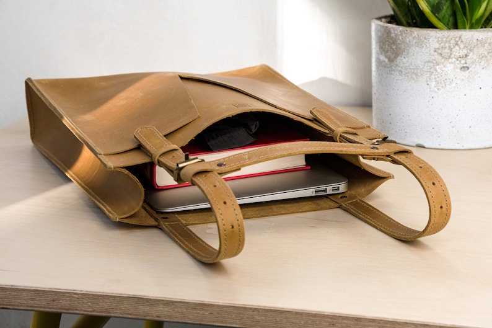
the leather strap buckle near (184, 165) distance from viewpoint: 90.8 cm.
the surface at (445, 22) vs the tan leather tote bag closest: The tan leather tote bag.
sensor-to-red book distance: 104.0 cm.
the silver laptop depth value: 101.9 cm.
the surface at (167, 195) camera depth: 101.3 cm.
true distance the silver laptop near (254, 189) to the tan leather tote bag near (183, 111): 11.8 cm.
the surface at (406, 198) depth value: 105.9 cm.
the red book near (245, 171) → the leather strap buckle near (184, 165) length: 14.5 cm.
